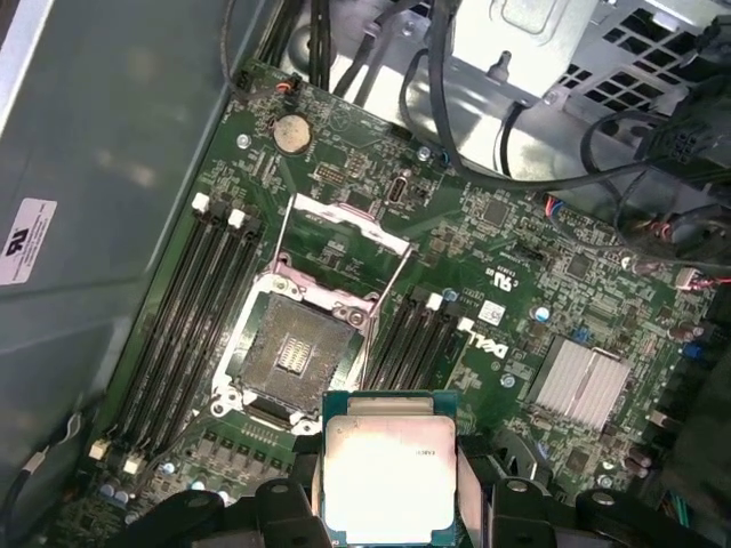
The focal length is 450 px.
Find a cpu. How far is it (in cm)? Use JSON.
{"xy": [388, 473], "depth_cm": 14.3}
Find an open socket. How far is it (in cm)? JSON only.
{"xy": [291, 355], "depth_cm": 26.1}
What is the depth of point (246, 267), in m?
0.257
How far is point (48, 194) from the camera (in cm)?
14.7
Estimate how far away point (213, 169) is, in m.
0.254
